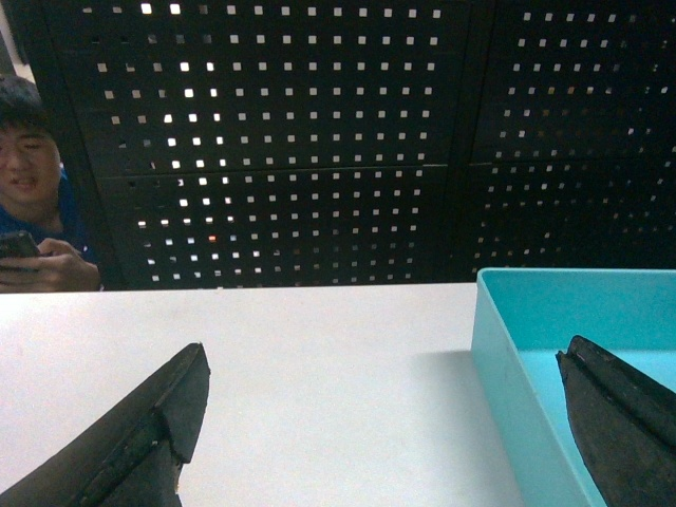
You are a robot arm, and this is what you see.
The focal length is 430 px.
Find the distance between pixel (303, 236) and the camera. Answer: 31.5in
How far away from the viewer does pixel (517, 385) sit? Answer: 12.7in
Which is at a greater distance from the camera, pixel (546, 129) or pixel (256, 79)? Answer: Pixel (546, 129)
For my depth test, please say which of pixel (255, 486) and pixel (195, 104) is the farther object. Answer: Pixel (195, 104)
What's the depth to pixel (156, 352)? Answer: 18.0in
